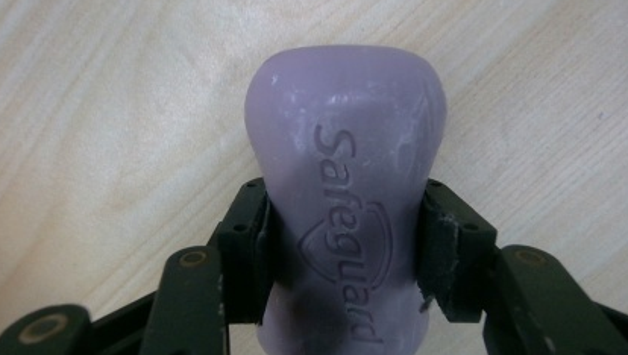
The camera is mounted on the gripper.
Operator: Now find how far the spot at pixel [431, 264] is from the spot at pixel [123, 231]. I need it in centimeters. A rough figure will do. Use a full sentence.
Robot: The actual distance between the spot at pixel [123, 231] and the spot at pixel [431, 264] is close to 10 cm.
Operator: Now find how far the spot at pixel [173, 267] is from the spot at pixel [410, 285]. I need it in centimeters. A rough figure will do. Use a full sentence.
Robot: The actual distance between the spot at pixel [410, 285] and the spot at pixel [173, 267] is close to 6 cm.
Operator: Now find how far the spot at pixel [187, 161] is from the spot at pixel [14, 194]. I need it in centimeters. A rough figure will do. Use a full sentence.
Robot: The actual distance between the spot at pixel [14, 194] and the spot at pixel [187, 161] is close to 6 cm.
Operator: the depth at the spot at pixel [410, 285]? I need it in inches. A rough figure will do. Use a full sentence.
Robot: The spot at pixel [410, 285] is at a depth of 3 in.
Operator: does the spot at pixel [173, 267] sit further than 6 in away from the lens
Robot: Nope.
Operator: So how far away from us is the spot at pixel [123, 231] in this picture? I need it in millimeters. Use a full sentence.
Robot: The distance from the camera to the spot at pixel [123, 231] is 112 mm.
